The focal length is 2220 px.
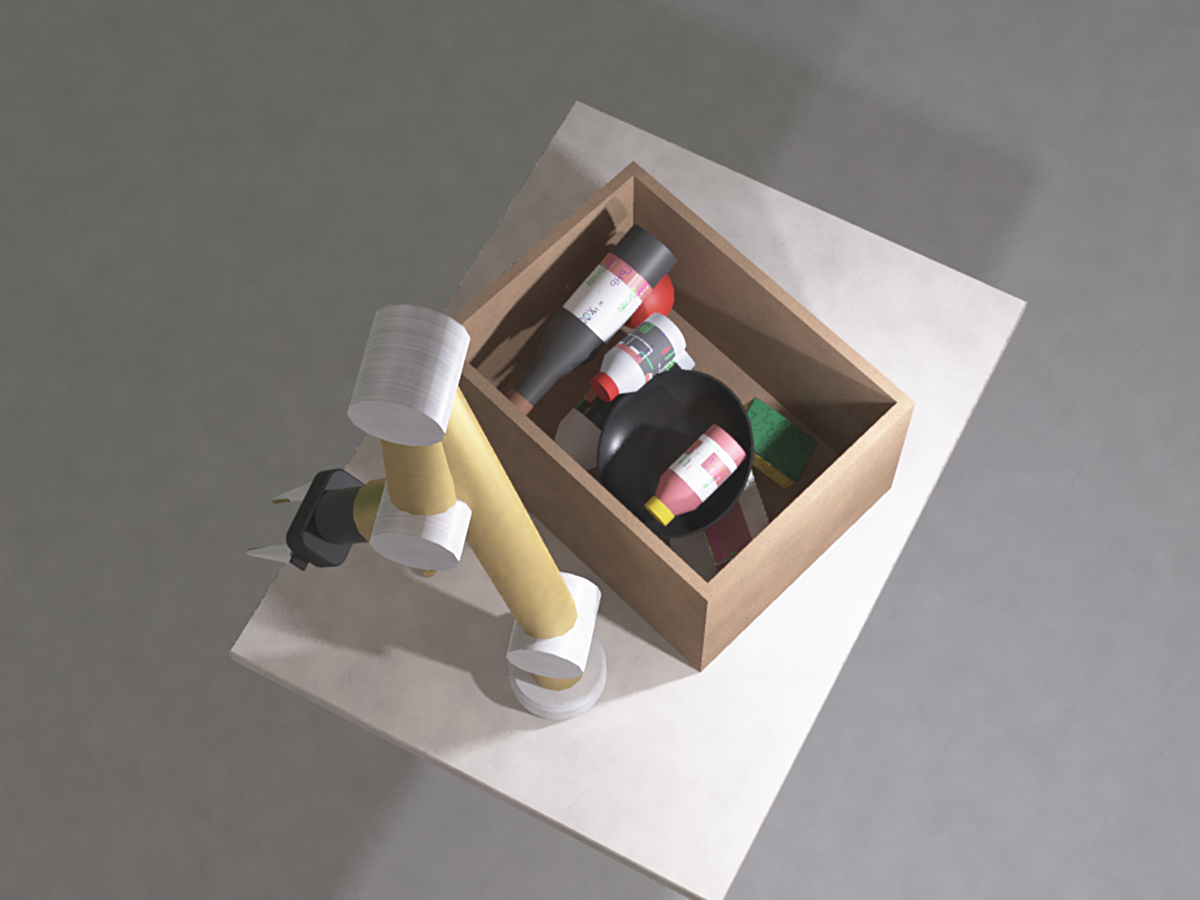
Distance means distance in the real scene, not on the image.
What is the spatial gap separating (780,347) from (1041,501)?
1110 mm

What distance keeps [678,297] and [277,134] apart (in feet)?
4.399

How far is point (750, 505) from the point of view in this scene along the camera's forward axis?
91.06 inches

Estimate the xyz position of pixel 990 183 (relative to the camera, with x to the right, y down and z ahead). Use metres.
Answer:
(0.629, -0.429, 3.567)

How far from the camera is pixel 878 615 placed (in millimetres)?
3270

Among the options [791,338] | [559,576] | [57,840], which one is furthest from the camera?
[57,840]

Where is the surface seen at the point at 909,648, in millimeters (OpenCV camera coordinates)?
(454, 291, 3248)

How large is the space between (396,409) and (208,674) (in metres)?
1.648

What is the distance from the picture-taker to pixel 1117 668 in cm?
323.3

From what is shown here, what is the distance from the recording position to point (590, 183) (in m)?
2.586

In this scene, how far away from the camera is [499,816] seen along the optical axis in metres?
3.152

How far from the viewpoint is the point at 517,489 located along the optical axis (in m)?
2.390

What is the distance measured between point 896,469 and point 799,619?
192mm

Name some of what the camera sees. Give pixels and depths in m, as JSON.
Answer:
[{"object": "bottle", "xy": [594, 313], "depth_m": 2.287}]

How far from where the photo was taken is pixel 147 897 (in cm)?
310.9

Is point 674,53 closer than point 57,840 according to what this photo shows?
No

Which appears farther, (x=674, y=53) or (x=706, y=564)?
(x=674, y=53)

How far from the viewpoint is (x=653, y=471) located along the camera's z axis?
2.333 meters
